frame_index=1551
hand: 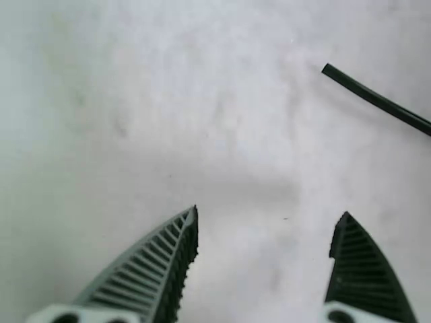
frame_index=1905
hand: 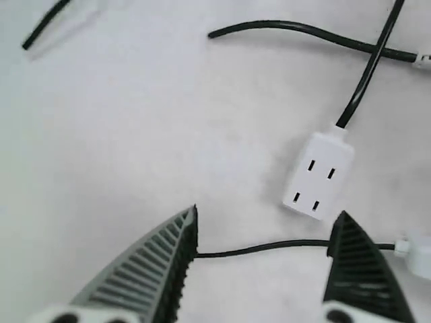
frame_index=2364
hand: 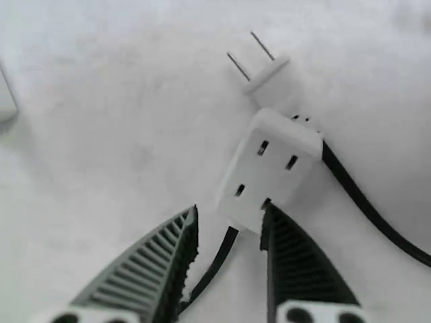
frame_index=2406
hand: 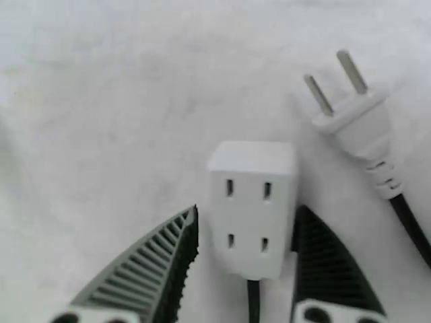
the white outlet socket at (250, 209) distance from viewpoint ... 4.3 in.
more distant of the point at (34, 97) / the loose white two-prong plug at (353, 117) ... The point at (34, 97).
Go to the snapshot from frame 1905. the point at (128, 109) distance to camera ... 7.5 in.
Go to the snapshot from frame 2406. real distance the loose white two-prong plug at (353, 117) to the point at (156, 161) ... 3.0 in.
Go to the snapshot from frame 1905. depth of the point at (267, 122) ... 7.0 in.
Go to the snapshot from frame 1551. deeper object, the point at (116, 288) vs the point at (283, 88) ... The point at (283, 88).
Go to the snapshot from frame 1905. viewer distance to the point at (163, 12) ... 6.9 in.
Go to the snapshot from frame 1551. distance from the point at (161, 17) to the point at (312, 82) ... 2.7 in.
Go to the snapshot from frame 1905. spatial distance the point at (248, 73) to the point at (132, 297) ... 5.2 in.
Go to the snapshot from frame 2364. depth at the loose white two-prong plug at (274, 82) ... 4.9 in.
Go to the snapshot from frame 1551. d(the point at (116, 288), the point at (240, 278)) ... 2.9 in.
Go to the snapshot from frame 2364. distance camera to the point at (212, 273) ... 6.0 in.
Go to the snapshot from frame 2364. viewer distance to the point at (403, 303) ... 5.3 in.
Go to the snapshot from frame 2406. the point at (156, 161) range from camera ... 5.0 in.
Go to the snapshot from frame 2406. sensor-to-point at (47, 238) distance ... 5.7 in.
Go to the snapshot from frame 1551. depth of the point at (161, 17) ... 5.1 in.
